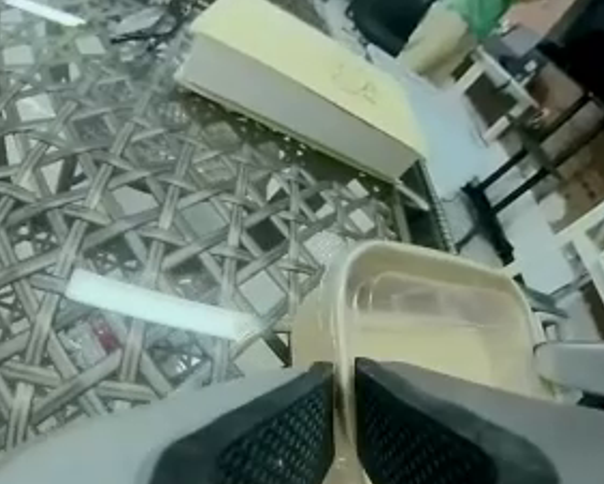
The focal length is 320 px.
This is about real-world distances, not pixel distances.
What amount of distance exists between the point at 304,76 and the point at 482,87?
275.5 centimetres

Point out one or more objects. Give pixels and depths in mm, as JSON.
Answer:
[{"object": "container", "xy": [422, 317], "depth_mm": 152}]

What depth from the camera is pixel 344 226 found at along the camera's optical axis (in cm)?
24.9

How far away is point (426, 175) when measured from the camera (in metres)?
0.347

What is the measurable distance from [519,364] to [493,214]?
2053 mm

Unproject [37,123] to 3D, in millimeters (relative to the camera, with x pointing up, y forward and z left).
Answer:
(65, 159, 158)

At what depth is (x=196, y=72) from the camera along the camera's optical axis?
0.211 metres

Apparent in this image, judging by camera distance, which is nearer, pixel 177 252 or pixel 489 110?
pixel 177 252

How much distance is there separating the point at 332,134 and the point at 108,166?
0.544ft

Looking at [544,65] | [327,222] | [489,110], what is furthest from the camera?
[489,110]

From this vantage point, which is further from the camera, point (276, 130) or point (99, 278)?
point (276, 130)

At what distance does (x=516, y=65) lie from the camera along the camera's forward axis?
68.40 inches

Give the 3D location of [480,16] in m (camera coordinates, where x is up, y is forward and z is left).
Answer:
(1.096, 1.220, -0.860)

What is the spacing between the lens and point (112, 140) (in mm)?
182

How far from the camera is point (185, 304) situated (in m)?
0.162

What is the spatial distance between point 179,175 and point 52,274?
93 millimetres

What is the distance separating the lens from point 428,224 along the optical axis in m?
0.304

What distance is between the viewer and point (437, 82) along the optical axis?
5.179ft
